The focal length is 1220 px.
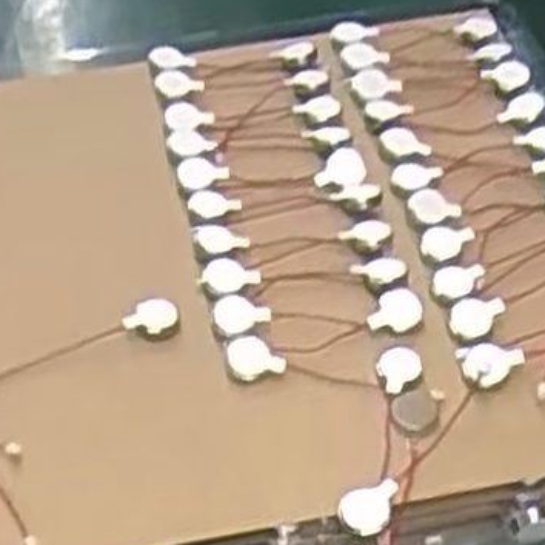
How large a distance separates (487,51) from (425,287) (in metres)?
0.081

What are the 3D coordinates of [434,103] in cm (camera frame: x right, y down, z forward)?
(4.0, -4.1, 30.9)

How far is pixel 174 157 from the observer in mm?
298

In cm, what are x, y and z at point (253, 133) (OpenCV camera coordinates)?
(-0.5, -3.4, 30.5)

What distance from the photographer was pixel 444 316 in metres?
0.266

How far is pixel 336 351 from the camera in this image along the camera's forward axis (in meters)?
0.260

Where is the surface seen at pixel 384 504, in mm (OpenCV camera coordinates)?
(22, 45, 235)

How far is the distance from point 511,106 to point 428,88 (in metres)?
0.021

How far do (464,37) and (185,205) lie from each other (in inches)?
3.56

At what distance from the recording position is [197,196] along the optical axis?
0.945 ft

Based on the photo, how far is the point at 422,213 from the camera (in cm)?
28.4

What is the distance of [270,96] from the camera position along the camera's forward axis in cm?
30.9

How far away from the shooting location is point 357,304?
0.878 ft

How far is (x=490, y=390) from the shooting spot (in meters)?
0.251

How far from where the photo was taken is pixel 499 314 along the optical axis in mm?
263

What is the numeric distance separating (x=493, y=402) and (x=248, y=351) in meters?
0.052
